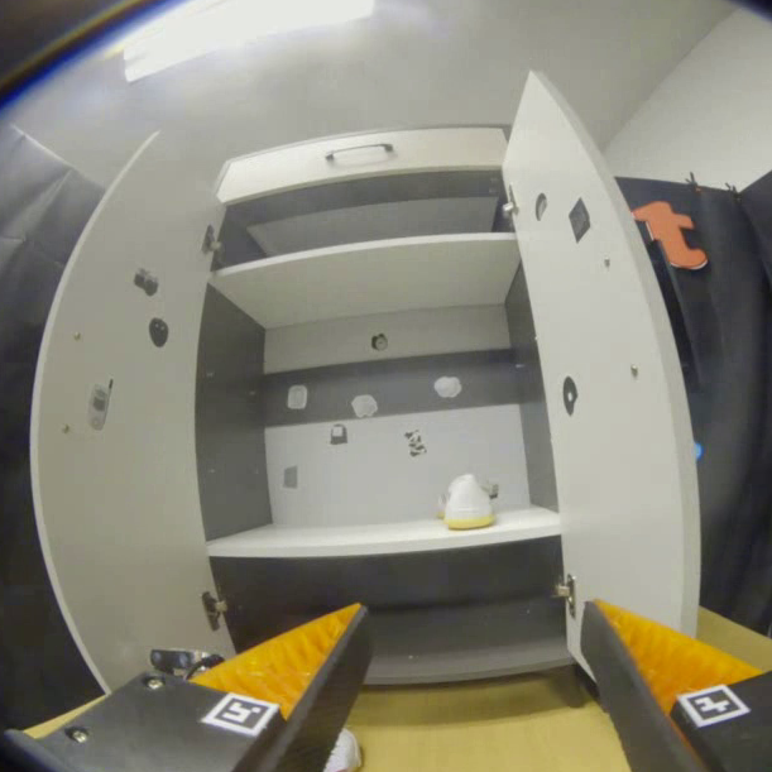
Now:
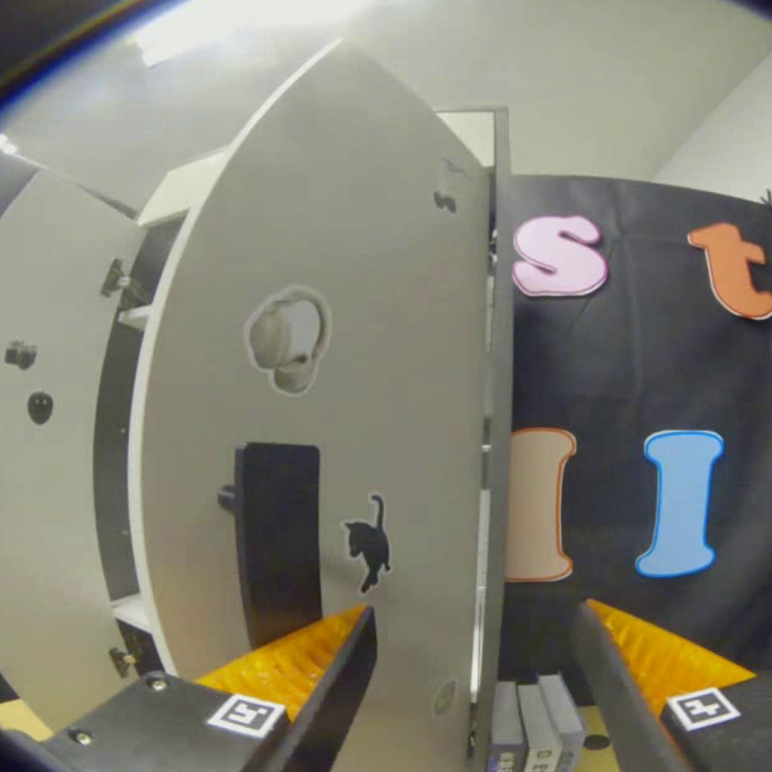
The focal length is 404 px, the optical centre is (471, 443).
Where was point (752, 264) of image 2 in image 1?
[684, 230]
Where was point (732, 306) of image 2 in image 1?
[672, 260]
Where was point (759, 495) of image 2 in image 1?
[725, 398]
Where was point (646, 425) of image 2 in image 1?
hidden
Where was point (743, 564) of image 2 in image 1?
[727, 454]
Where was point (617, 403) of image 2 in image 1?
hidden
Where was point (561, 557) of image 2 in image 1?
hidden
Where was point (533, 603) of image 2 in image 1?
hidden
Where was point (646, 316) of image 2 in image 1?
hidden
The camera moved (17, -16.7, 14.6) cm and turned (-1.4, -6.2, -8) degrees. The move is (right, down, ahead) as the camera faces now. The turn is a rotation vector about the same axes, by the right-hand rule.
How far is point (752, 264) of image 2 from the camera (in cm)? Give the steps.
Same point in image 1: (684, 230)
Lens distortion: too large to triangulate
Depth ≈ 65.6 cm
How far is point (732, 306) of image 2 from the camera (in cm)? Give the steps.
Same point in image 1: (672, 260)
Lens distortion: too large to triangulate
Depth ≈ 66.2 cm
